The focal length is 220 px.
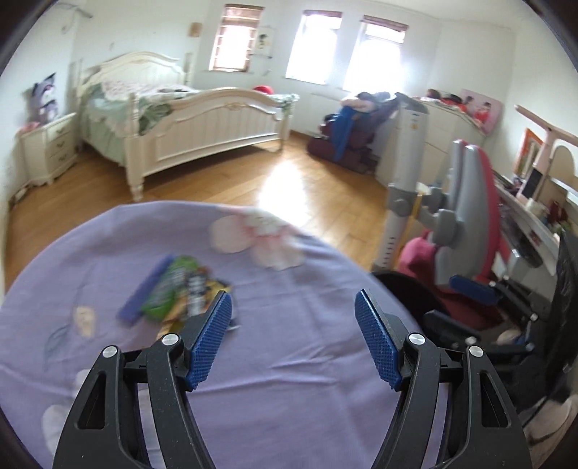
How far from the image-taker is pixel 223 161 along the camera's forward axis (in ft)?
6.108

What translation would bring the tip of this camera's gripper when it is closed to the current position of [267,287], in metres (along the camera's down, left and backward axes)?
(0.017, 0.025, -0.110)

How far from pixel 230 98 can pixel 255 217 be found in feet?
5.340

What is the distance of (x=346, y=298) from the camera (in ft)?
0.801

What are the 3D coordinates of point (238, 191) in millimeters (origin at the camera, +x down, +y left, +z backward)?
(-338, 358, -1495)

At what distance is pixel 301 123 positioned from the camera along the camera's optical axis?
3091 millimetres

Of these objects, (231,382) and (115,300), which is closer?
(231,382)

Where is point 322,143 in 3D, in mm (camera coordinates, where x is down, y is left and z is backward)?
(-1120, -371, -2399)

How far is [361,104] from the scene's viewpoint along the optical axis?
6.489 ft

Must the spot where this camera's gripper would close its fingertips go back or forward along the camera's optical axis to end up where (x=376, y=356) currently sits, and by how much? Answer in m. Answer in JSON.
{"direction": "back", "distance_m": 0.050}

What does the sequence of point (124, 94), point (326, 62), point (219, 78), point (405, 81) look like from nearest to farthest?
point (124, 94), point (405, 81), point (326, 62), point (219, 78)

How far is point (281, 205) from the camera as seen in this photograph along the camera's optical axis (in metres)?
1.465

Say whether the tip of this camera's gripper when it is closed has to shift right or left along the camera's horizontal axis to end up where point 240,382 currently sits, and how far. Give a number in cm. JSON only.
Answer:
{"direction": "left", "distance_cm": 4.1}

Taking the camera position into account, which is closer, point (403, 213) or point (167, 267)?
point (167, 267)

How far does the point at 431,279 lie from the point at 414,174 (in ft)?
0.960

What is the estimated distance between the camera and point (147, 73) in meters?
1.939

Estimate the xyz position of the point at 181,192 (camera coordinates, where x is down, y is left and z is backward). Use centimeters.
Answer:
(-32.2, 72.5, -134.7)

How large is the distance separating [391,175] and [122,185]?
2.489 meters

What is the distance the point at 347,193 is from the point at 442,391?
6.005ft

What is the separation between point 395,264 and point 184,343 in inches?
28.37

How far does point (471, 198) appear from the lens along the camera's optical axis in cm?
37.7

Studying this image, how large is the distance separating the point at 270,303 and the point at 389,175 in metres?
2.333

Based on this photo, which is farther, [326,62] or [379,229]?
[326,62]

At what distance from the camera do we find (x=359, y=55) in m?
2.187

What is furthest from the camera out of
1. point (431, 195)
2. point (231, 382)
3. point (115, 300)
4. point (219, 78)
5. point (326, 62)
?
point (219, 78)

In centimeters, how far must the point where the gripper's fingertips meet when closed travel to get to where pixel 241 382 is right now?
9.6

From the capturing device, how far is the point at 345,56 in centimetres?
229.5
